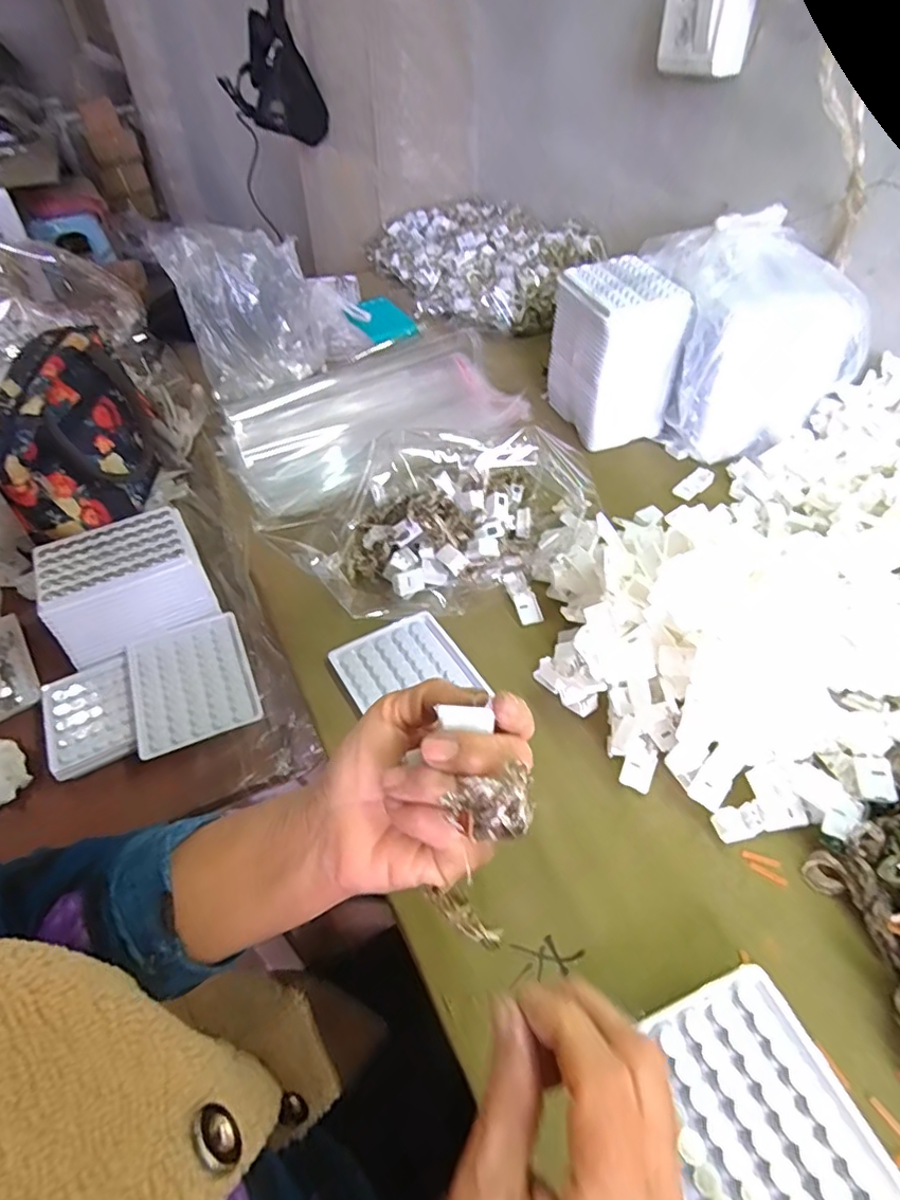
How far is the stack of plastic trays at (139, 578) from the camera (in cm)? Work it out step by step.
Edge pixels: (39, 617), (198, 552)
True size ≈ 15.8 cm
Apparent size = √((198 - 39)² + (617 - 552)²) = 172 px
Focal length ≈ 610 px
Distance from the camera = focal length × true size / apparent size = 610 × 15.8 / 172 = 56.0 cm
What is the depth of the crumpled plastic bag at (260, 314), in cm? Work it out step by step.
Edge pixels: (189, 224), (266, 396)
True size ≈ 24.7 cm
Apparent size = √((266 - 189)² + (396 - 224)²) = 188 px
Distance from the camera = focal length × true size / apparent size = 610 × 24.7 / 188 = 80.1 cm
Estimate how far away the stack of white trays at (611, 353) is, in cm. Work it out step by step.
Edge pixels: (619, 257), (619, 447)
True size ≈ 21.6 cm
Apparent size = 447 - 257 = 190 px
Distance from the camera = focal length × true size / apparent size = 610 × 21.6 / 190 = 69.3 cm
